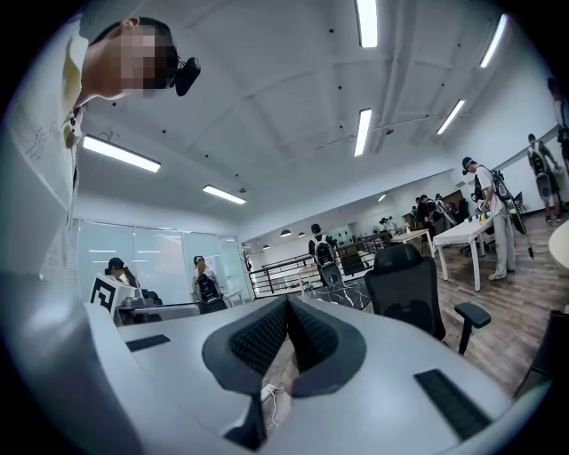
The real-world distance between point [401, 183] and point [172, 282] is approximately 7.7 metres.
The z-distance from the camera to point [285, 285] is 5.4 metres.
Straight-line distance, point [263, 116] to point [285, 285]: 5.8 metres.
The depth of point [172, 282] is 2.7 metres.
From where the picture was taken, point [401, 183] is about 3.7 metres away.
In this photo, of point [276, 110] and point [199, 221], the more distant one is point [199, 221].
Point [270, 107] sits 2.3 metres from the camera.
